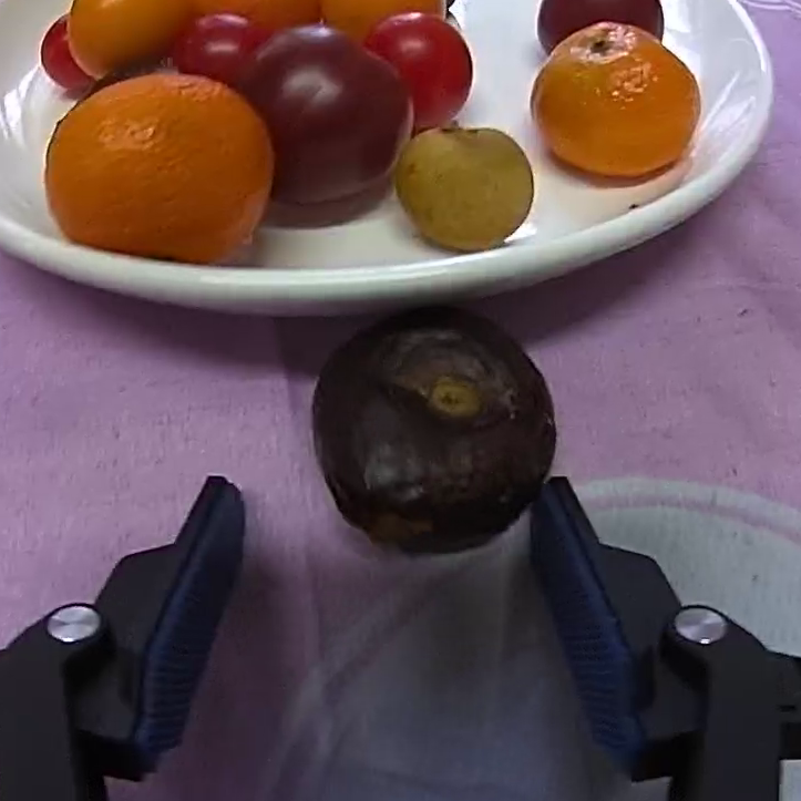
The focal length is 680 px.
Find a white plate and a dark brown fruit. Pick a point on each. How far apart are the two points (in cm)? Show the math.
White plate: pixel (352, 276), depth ≈ 11.1 cm
Dark brown fruit: pixel (435, 429), depth ≈ 10.5 cm
Difference across the image ≈ 2.7 cm
Depth difference = 11.1 - 10.5 = 0.6 cm
Straight-line distance = √(difference across the image² + depth difference²) = √(2.7² + 0.6²) = 2.8 cm
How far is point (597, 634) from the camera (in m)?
0.08
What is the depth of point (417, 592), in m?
0.11
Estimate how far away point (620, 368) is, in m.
0.14
